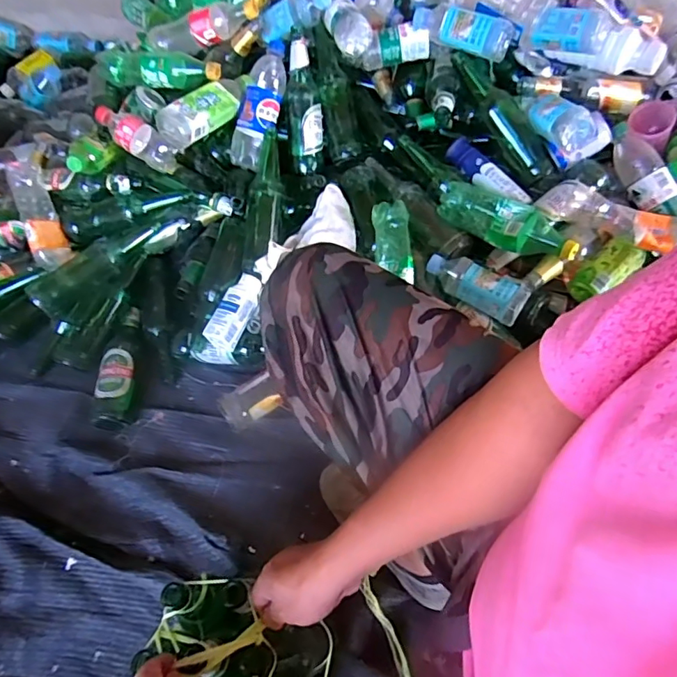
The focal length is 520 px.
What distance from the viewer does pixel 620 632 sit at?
9.30 inches

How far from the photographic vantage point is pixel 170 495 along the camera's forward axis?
2.767ft

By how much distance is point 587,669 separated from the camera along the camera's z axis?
0.247 metres

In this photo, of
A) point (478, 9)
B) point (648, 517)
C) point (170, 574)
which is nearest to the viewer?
point (648, 517)

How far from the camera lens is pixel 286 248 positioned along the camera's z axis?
893 millimetres

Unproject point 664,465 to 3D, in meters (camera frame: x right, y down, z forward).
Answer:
(0.142, 0.056, 0.225)

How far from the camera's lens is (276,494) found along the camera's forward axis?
2.810 feet

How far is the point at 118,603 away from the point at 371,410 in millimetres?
584

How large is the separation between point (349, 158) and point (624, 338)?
2.645 feet

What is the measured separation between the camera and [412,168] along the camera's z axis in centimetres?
99.4

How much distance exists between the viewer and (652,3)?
3.129 ft

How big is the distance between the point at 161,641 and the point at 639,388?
1.742ft

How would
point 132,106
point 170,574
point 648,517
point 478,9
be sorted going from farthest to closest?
point 132,106 > point 478,9 > point 170,574 > point 648,517

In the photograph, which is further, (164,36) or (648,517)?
(164,36)

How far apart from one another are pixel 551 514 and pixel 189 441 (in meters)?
0.722

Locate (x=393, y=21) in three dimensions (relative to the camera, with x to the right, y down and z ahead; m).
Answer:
(0.101, -0.581, 0.943)

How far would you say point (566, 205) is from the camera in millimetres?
827

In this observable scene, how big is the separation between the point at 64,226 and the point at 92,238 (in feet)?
0.211

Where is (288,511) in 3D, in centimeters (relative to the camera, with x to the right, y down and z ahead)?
(-8.2, 28.3, 84.2)

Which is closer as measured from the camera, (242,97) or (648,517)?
(648,517)

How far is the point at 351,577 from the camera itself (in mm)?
455

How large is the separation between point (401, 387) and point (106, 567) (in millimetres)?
613
